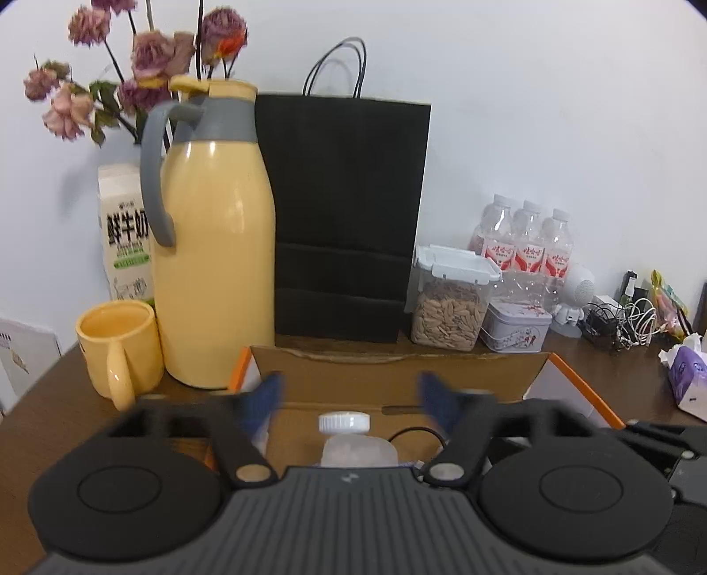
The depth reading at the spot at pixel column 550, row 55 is 402 millimetres.
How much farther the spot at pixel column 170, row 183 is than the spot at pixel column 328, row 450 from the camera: 84 millimetres.
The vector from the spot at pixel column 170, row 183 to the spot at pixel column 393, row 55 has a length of 400 millimetres.
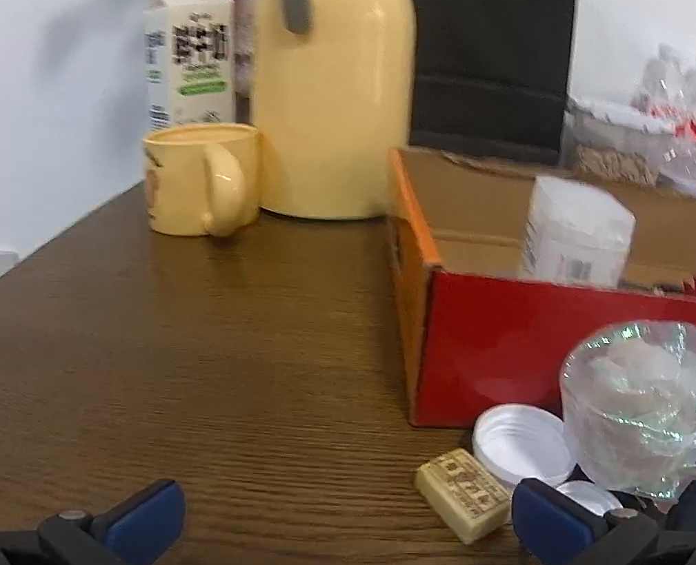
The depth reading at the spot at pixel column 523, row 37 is 473 millimetres.
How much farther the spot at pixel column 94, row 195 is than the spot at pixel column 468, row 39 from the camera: 233 millimetres.
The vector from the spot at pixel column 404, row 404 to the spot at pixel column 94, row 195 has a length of 678 millimetres.
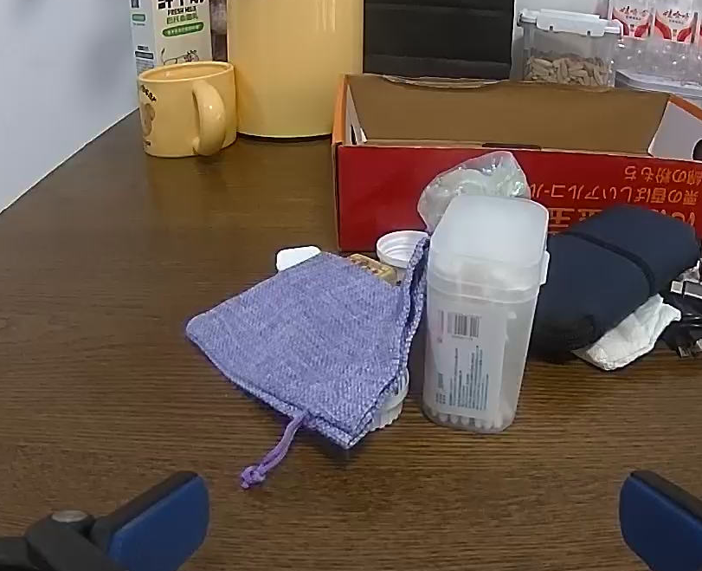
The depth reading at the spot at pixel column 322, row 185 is 520 millimetres.
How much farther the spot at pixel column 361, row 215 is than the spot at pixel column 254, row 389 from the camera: 117 millimetres.
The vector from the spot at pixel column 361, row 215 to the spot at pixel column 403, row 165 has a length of 41 millimetres.
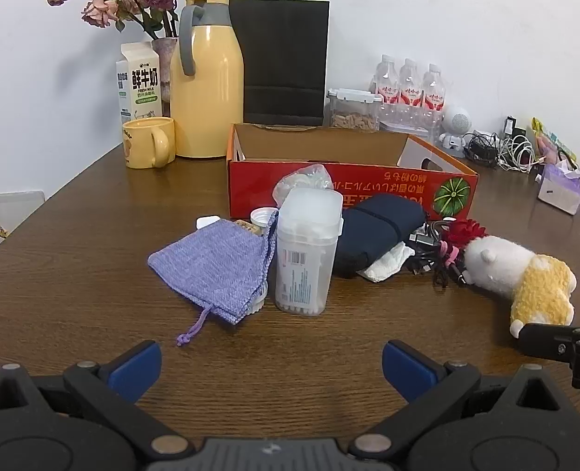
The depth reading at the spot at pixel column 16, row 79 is 702 millimetres.
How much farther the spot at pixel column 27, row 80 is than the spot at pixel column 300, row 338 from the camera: 465 millimetres.
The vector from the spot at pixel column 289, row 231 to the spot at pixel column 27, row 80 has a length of 992 millimetres.
